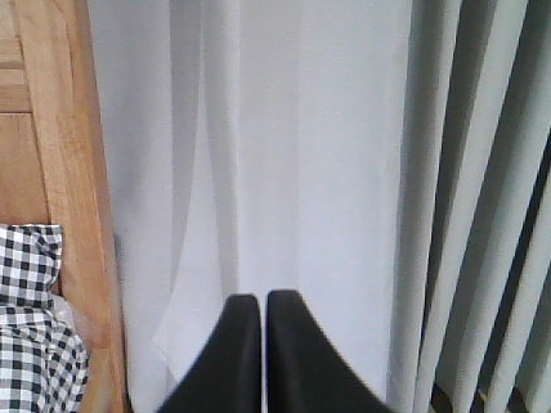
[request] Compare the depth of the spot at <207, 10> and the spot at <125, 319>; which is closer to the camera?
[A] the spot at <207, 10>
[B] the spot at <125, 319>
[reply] [A]
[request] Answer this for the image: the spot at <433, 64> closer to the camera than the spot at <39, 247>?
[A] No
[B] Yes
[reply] [A]
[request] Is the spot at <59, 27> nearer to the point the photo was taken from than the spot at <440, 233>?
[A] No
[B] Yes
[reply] [B]
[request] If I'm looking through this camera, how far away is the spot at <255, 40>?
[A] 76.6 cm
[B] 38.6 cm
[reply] [A]
